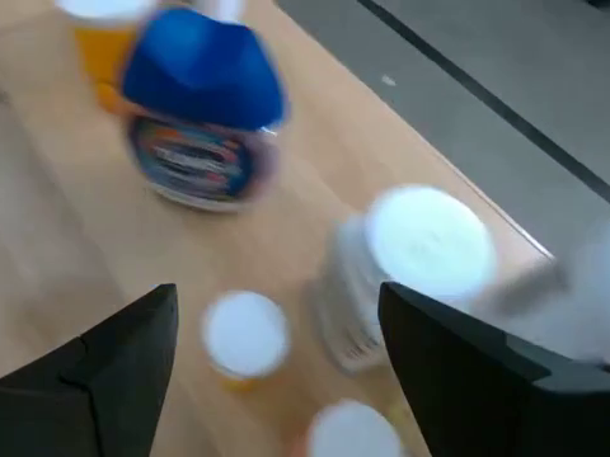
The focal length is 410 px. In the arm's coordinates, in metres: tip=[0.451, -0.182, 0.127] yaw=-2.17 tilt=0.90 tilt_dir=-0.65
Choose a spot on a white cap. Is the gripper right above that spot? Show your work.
White cap: pixel (244, 329)
Spot straight below the gripper: (275, 327)
Offset right in the picture ≈ -0.010 m
Offset up in the picture ≈ -0.002 m
Picture right, in the arm's axes = (cos(yaw), sin(yaw)) = (cos(-2.17), sin(-2.17)) = (-0.564, -0.826)
Picture up, in the arm's axes = (-sin(yaw), cos(yaw)) = (0.826, -0.564)
Move = offset right × picture right + offset up × picture up = -0.010 × (-0.564, -0.826) + (-0.002) × (0.826, -0.564) = (0.004, 0.009) m
Target = tip + move = (0.451, -0.182) + (0.004, 0.009) = (0.455, -0.173) m
Length of the move = √(0.004² + 0.009²) = 0.010 m
Lined up (within 0.02 m)? 0.010 < 0.02, so yes
